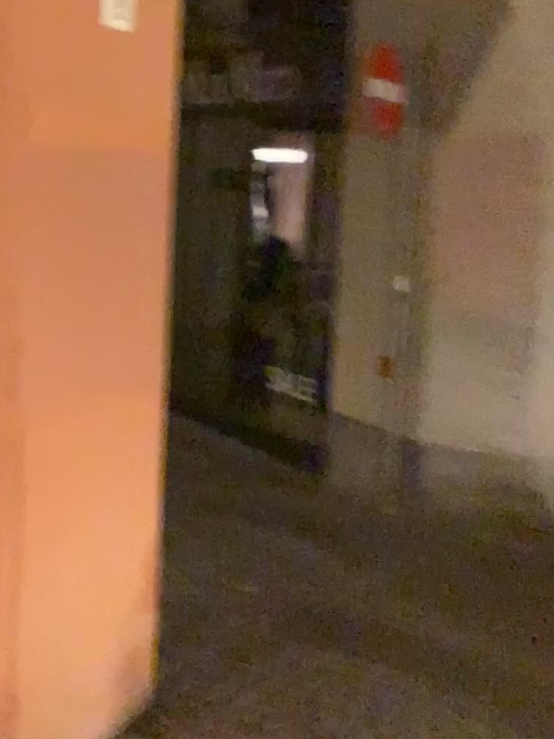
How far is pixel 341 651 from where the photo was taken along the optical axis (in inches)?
182

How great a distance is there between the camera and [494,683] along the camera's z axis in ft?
14.7

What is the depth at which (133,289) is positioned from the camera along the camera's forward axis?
346cm

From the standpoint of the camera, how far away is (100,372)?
130 inches

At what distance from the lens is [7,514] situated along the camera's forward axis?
3.01 meters

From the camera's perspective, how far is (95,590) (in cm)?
343

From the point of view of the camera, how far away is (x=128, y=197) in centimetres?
330
